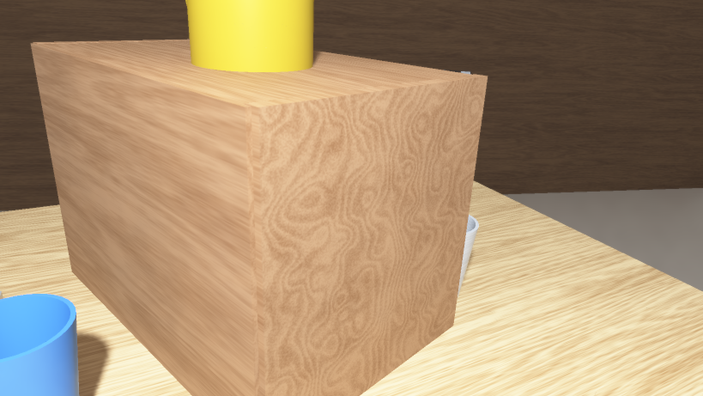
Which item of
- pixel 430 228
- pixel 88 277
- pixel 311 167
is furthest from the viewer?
pixel 88 277

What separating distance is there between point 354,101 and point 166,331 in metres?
0.228

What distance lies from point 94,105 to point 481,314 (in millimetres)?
380

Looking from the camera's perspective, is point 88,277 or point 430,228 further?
point 88,277

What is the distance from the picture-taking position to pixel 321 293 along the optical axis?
1.019 feet

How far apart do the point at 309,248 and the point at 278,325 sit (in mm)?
47

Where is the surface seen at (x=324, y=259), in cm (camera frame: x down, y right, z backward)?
(3.7, -1.6, -30.4)

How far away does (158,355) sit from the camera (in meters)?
0.404

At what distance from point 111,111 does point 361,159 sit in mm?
185

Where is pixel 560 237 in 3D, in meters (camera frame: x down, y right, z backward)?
(0.052, 0.276, -0.653)

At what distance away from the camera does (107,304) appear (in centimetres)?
46.7

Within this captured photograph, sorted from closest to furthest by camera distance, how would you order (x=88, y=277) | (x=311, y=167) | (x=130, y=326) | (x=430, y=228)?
(x=311, y=167)
(x=430, y=228)
(x=130, y=326)
(x=88, y=277)

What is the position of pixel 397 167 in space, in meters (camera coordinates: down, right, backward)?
(-0.020, 0.031, -0.330)

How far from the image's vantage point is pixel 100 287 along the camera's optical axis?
1.539 ft

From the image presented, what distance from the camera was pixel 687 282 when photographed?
2379mm

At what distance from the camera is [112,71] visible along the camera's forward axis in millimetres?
336

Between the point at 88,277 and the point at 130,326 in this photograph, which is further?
the point at 88,277

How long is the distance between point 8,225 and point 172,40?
0.320 metres

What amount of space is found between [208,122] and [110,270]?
0.790ft

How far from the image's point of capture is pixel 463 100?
365mm

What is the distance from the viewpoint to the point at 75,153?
0.428 m

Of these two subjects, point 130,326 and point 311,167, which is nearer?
point 311,167

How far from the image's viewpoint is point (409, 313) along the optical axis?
1.305 feet
